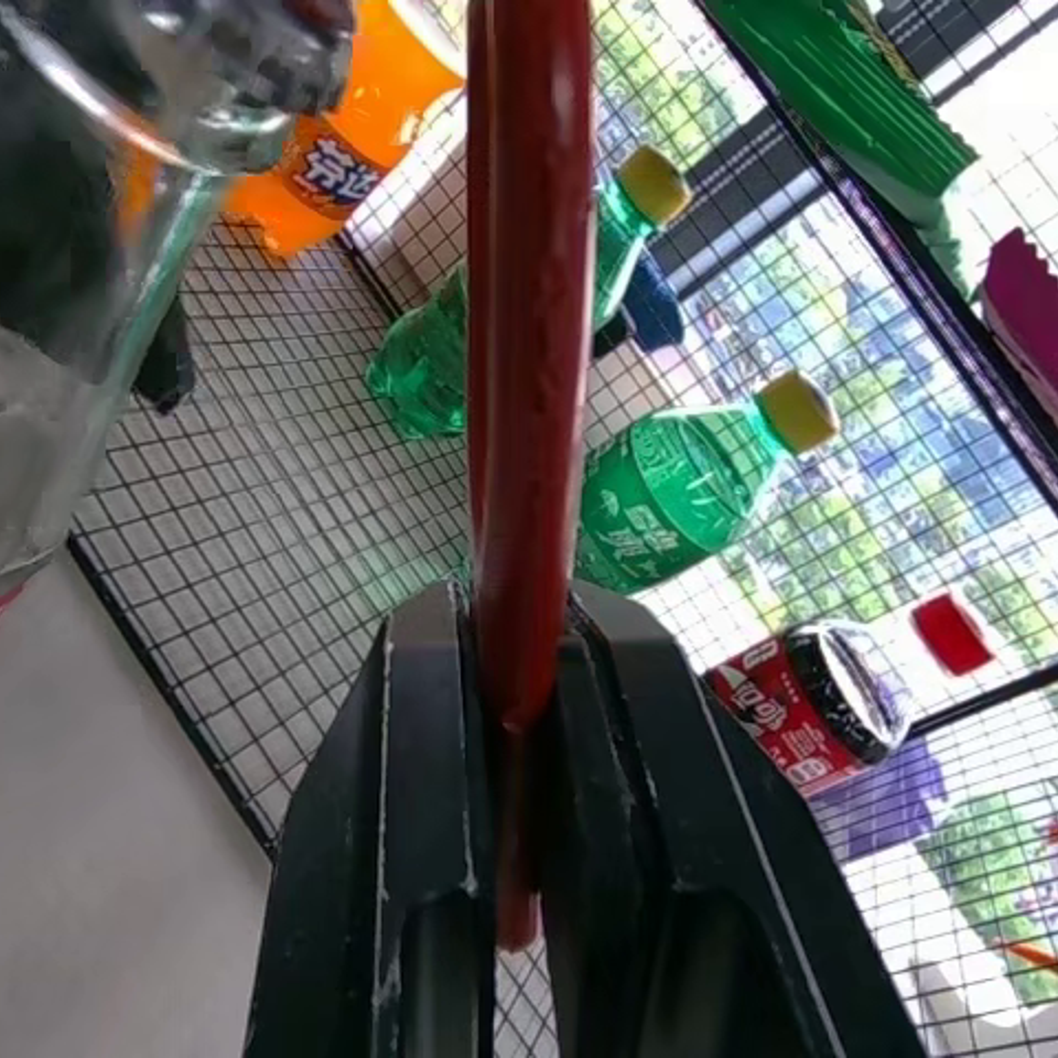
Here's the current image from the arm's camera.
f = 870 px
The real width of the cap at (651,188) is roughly 3 cm.
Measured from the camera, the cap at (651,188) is 36 cm away.
